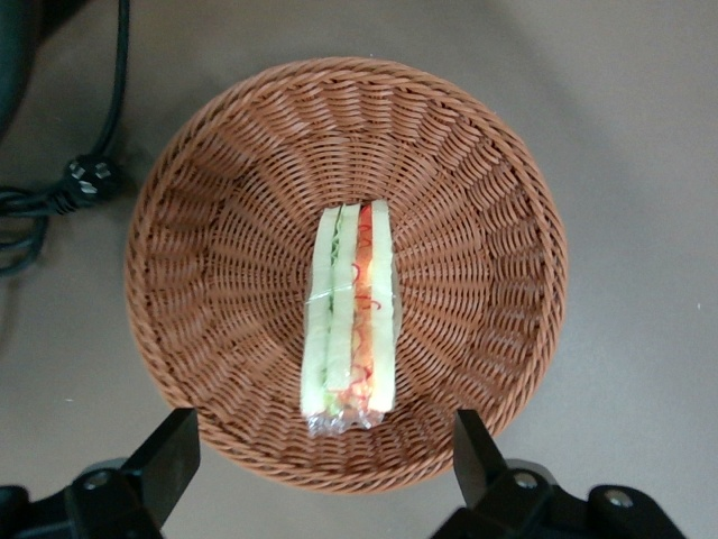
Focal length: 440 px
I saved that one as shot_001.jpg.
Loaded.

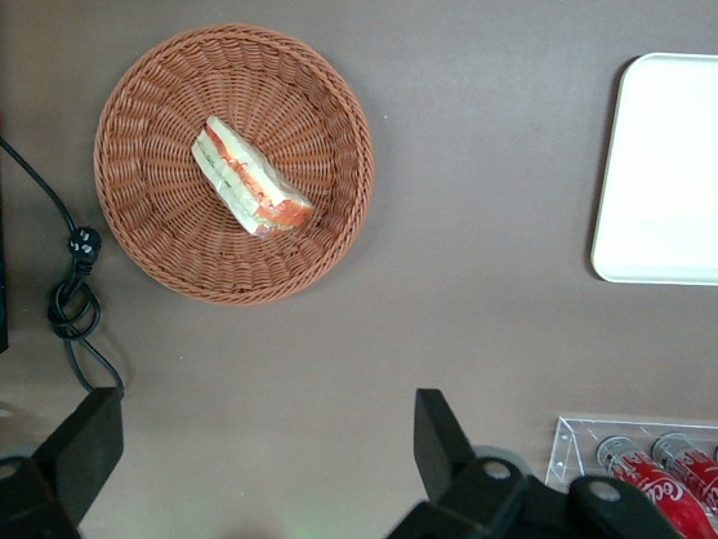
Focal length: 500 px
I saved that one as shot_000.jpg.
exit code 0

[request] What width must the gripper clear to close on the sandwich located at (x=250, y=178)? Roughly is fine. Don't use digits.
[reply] six centimetres
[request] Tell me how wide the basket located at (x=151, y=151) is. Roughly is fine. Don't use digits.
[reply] twenty-nine centimetres
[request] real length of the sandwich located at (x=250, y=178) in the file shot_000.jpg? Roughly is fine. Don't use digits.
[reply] fourteen centimetres
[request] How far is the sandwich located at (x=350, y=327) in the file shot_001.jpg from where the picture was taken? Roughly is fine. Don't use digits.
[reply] twenty-five centimetres
